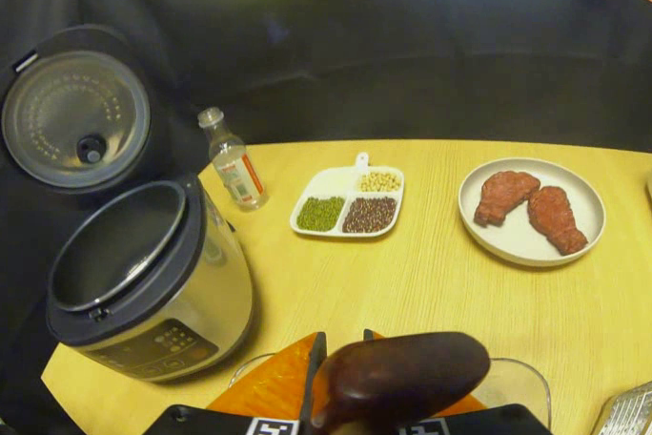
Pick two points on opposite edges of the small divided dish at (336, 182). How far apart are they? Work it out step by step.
True span ≈ 16.6 cm
Edge pixels: (302, 193), (402, 196)
Span in pixels = √((402 − 302)² + (196 − 193)²) = 100 px
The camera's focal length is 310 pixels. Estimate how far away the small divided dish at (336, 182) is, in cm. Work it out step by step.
Distance = focal length × true span ÷ span in pixels = 310 × 16.6 ÷ 100 = 51.5 cm
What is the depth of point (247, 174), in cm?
48.4
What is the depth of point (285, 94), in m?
0.671
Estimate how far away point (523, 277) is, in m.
0.309
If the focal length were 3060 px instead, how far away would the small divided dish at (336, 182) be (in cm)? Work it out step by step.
Distance = focal length × true span ÷ span in pixels = 3060 × 16.6 ÷ 100 = 508.0 cm
